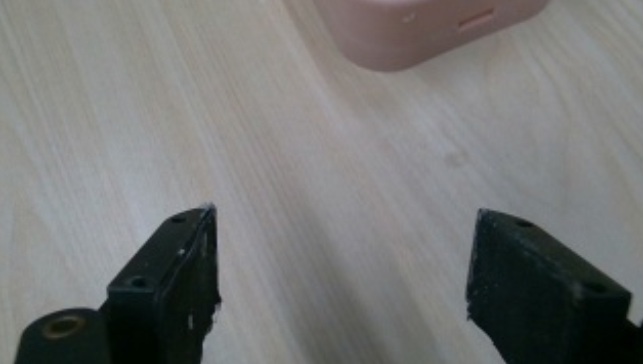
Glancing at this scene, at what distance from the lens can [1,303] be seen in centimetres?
14.6

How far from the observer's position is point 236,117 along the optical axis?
165 mm

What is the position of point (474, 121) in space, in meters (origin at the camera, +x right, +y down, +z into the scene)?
(0.053, -0.021, 0.158)

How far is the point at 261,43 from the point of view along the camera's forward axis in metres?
0.18

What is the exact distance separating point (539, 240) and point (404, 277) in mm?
63

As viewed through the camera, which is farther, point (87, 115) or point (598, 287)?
point (87, 115)

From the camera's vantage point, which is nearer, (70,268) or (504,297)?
(504,297)

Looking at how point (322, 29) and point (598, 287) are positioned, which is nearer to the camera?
point (598, 287)

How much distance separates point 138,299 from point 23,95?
0.512 feet

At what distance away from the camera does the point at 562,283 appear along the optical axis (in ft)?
0.23

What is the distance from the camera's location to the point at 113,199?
0.514 feet

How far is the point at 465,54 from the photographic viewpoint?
16.8 cm

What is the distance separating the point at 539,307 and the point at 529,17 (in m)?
0.13

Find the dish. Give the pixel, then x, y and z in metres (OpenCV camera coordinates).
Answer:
(420, 21), at (0.032, -0.052, 0.148)

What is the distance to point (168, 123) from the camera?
0.17 m

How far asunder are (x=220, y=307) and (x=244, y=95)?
0.08 meters

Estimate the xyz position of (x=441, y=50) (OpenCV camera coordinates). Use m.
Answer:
(0.043, -0.048, 0.166)

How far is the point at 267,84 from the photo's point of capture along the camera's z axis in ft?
0.55
